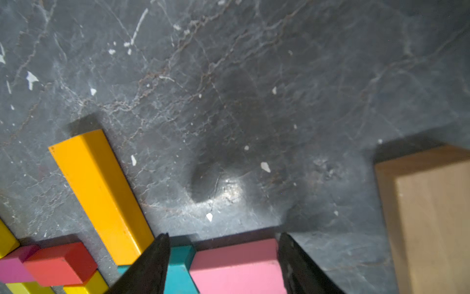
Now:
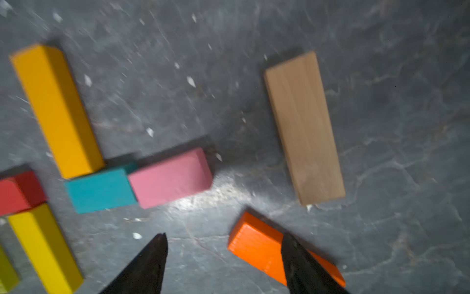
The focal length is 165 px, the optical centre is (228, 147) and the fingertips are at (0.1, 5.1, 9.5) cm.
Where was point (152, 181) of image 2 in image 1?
[220, 282]
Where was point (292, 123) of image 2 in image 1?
[426, 243]
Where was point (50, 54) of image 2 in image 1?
[90, 140]
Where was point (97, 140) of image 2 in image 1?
[147, 221]
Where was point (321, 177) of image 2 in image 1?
out of view
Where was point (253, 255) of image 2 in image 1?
out of view
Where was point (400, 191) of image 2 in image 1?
out of view
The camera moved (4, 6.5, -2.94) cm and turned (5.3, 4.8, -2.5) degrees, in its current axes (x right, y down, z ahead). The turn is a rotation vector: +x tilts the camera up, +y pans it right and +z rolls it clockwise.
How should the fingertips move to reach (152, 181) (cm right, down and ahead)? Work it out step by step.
Same point in image 1: (220, 282)
Lens distortion: small
Without the rotation = (220, 282) rotated by (-5.3, -4.8, 2.5) degrees = (198, 310)
Disparity in y = 310 - 181 = 129 px
Pixels from centre = 310 - 147 = 163 px
Depth = (focal length · move down - pixels from centre · move ahead) / disparity = (165 · 6.5 - 163 · (-2.94)) / 129 = (1072.5 - (-479.22)) / 129 = 1551.72 / 129 = 12.0 cm
Right of the camera ≈ -5.6 cm
Down from the camera ≈ 2.3 cm
Offset = (right, down, depth) - fingertips = (-5.6, 2.3, 12.0) - (0.1, 5.1, 9.5) = (-5.7, -2.8, 2.5) cm
Between the fingers? no
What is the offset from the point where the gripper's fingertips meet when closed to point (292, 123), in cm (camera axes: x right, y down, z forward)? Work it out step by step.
Same point in image 1: (426, 243)
Lens distortion: small
Without the rotation = (426, 243) rotated by (-5.3, -4.8, 2.5) degrees = (401, 263)
Disparity in y = 263 - 123 = 140 px
Pixels from centre = 263 - 147 = 116 px
Depth = (focal length · move down - pixels from centre · move ahead) / disparity = (165 · 6.5 - 116 · (-2.94)) / 140 = (1072.5 - (-341.04)) / 140 = 1413.54 / 140 = 10.1 cm
Right of the camera ≈ 3.9 cm
Down from the camera ≈ -1.3 cm
Offset = (right, down, depth) - fingertips = (3.9, -1.3, 10.1) - (0.1, 5.1, 9.5) = (3.8, -6.4, 0.6) cm
Between the fingers? no
